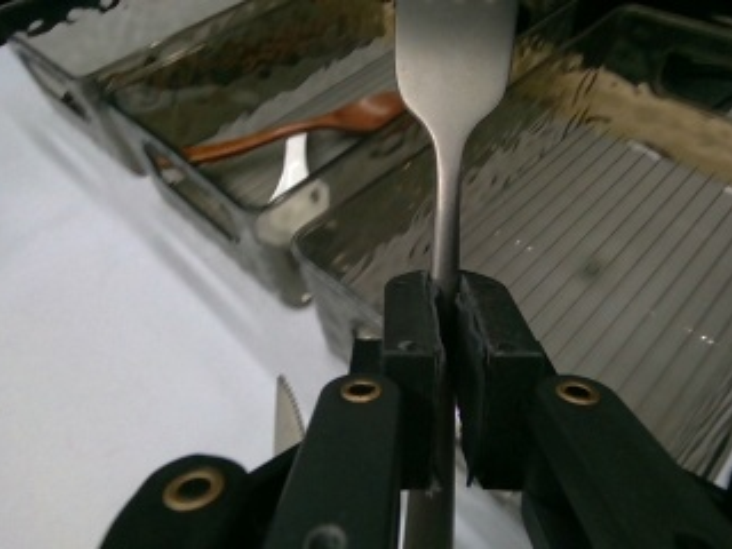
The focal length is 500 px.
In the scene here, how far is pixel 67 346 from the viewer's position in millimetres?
275

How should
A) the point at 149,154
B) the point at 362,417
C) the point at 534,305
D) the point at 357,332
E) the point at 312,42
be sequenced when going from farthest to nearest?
the point at 312,42, the point at 149,154, the point at 534,305, the point at 357,332, the point at 362,417

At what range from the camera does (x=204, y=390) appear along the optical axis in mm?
247

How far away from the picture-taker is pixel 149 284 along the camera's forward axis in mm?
294

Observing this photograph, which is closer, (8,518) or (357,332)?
(357,332)

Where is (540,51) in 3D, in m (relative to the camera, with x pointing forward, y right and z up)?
(0.293, 0.106, 0.134)

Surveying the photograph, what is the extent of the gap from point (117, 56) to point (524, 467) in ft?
1.606

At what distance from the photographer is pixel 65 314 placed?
289 millimetres

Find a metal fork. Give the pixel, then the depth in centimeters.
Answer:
(444, 138), 8.1 centimeters

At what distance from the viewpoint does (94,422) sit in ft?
0.803

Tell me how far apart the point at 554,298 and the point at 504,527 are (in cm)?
11.5

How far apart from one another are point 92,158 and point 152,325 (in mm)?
177

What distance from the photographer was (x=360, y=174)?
236 millimetres

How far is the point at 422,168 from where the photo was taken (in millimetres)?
231

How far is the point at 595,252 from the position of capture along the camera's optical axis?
0.267 meters

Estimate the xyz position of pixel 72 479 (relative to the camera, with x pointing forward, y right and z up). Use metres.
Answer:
(0.229, -0.132, -0.092)

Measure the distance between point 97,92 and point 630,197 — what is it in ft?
1.078

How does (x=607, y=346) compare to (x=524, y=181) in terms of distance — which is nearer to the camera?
(x=607, y=346)
